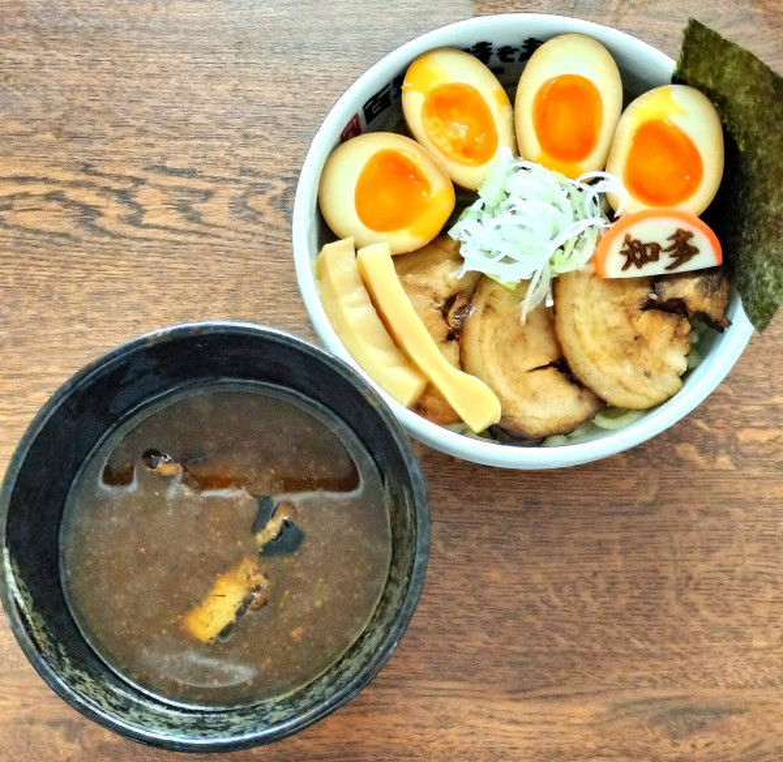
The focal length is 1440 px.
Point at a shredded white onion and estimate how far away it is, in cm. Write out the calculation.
Position in the image: (534, 225)
Endpoints: (462, 256), (621, 184)
Size in the image = √((621 − 462)² + (256 − 184)²) = 175 px
True size ≈ 7.0 cm
Distance = focal length × true size / size in the image = 1440 × 7.0 / 175 = 57.6 cm
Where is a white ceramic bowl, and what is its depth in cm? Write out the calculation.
Position in the image: (388, 115)
Endpoints: (403, 45), (611, 452)
Size in the image = √((611 − 403)² + (452 − 45)²) = 457 px
True size ≈ 17.9 cm
Distance = focal length × true size / size in the image = 1440 × 17.9 / 457 = 56.4 cm
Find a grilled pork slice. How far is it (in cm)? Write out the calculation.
Position in the image: (437, 308)
Endpoints: (436, 238), (443, 424)
Size in the image = √((443 − 436)² + (424 − 238)²) = 186 px
True size ≈ 7.5 cm
Distance = focal length × true size / size in the image = 1440 × 7.5 / 186 = 58.1 cm
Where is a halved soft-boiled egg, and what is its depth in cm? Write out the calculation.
Position in the image: (568, 105)
Endpoints: (560, 171), (577, 34)
Size in the image = √((577 − 560)² + (171 − 34)²) = 138 px
True size ≈ 5.5 cm
Distance = focal length × true size / size in the image = 1440 × 5.5 / 138 = 57.4 cm
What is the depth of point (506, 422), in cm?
57.2
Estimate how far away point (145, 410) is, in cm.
55.0
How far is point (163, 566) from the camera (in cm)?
53.5
